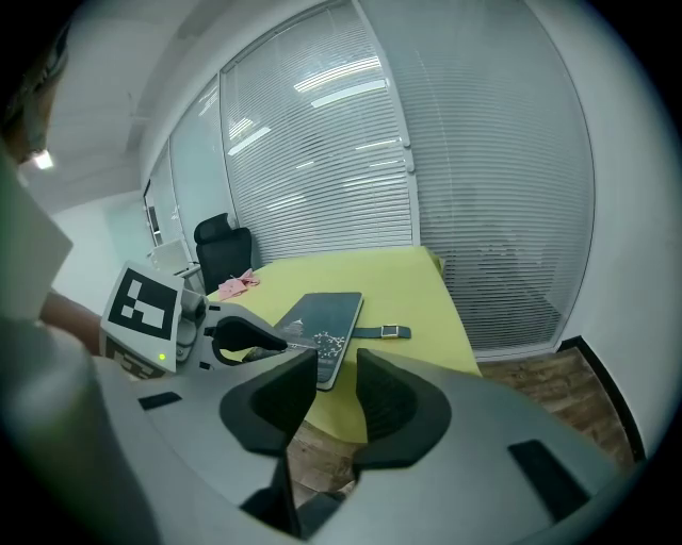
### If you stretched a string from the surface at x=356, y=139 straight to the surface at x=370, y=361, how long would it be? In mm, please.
787 mm.

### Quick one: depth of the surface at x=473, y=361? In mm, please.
146 mm.

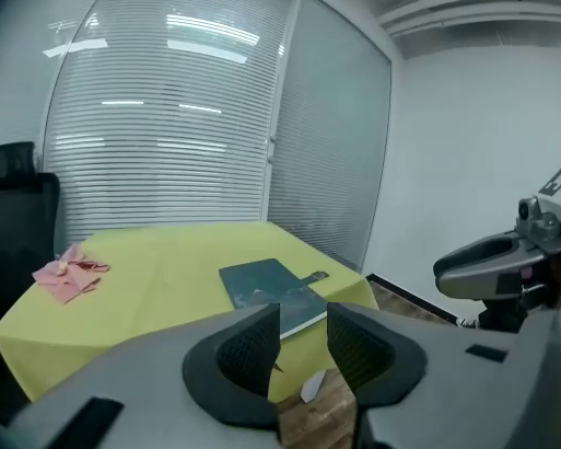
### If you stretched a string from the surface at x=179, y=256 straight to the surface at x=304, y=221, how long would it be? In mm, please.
742 mm.

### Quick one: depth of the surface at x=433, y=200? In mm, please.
974 mm.

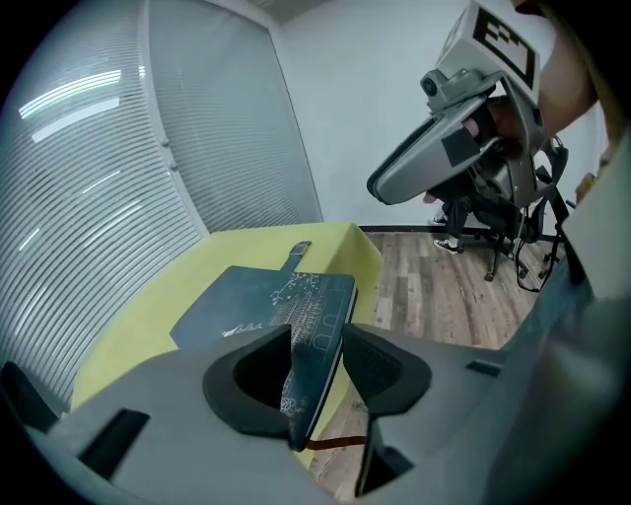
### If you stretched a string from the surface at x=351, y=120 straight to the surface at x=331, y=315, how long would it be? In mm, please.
1442 mm.

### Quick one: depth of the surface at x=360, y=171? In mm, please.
1201 mm.

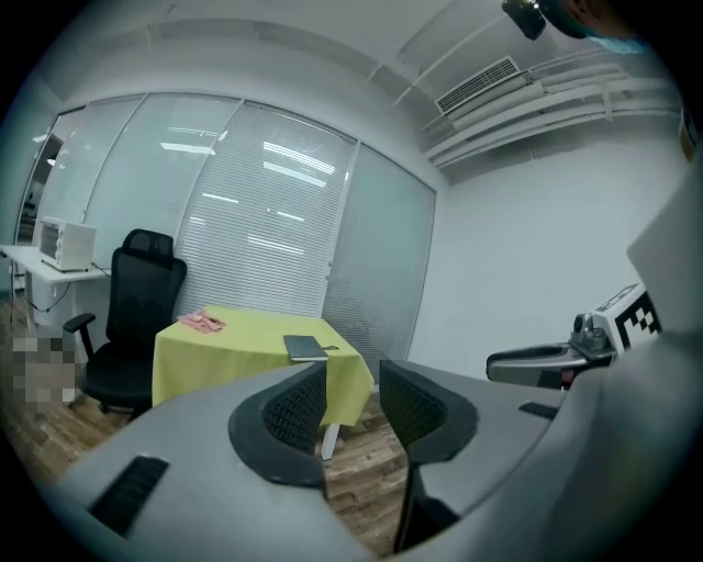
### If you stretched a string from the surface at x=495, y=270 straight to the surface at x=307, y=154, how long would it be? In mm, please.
1887 mm.

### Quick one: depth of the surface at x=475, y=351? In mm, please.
1194 mm.

